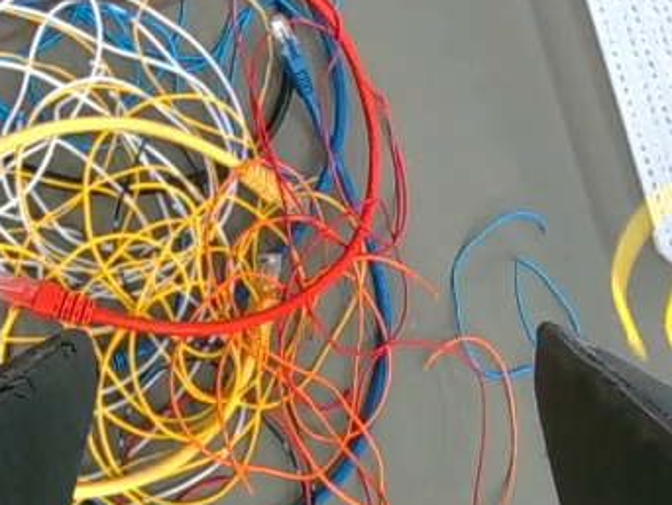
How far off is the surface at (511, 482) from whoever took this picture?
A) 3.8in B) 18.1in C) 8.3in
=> B
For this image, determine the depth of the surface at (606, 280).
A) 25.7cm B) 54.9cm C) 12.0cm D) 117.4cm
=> B
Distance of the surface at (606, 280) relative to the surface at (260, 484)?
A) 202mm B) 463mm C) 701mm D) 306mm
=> D
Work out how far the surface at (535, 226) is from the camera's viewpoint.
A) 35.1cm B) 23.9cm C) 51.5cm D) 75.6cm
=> C
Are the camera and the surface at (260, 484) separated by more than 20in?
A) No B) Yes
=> A
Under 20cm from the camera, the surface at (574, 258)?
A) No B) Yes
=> A
